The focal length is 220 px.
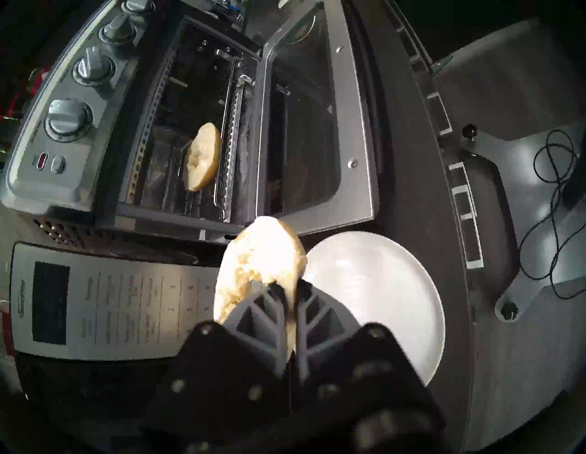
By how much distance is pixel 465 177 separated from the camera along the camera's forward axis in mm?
376

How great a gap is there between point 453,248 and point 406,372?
169 millimetres

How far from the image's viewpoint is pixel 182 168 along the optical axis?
558mm

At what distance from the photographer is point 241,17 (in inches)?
32.95

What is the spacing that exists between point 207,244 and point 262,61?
0.344 meters

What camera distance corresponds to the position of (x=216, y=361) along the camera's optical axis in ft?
0.207

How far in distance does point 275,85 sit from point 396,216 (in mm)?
323

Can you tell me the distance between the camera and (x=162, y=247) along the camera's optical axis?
23.6 cm

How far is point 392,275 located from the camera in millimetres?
211

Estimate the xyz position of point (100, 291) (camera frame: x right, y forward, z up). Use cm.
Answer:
(-15.4, 15.6, -5.3)

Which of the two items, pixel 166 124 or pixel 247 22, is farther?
pixel 247 22

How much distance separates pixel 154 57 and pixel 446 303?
0.441 meters

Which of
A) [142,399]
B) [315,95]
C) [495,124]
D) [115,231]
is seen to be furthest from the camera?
[495,124]

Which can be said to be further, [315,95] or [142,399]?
[315,95]

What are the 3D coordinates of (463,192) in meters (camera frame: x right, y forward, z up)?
(0.229, 0.271, 0.044)

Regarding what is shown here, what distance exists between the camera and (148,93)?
24.3 centimetres

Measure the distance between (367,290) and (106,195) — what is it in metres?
0.283

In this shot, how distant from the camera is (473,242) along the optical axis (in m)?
0.253

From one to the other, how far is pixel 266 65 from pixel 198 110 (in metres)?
0.226

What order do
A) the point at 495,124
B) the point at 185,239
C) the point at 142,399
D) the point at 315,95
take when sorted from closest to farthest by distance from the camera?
the point at 142,399 < the point at 185,239 < the point at 315,95 < the point at 495,124

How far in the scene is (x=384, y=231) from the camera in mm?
234

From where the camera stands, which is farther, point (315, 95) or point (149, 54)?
point (315, 95)

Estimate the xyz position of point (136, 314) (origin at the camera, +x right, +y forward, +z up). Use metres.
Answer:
(-0.131, 0.171, -0.076)
